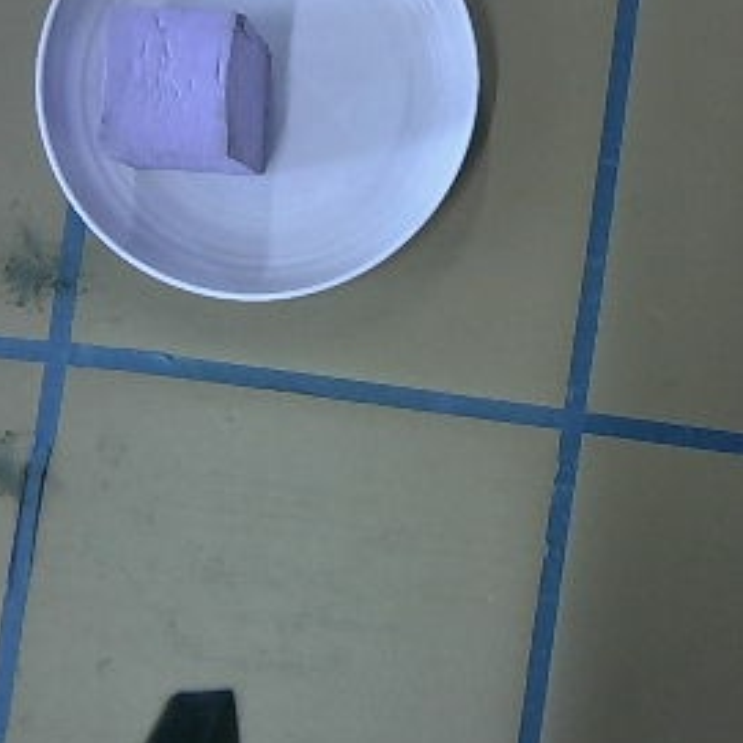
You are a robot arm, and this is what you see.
Prompt: If the left half of the photo were blacked out, could you still see the purple block @ 190,69?
Response: No.

Prompt: Would you be wrong to say the purple block @ 190,69 is in neither the centre nor the left of the picture?
Response: Yes.

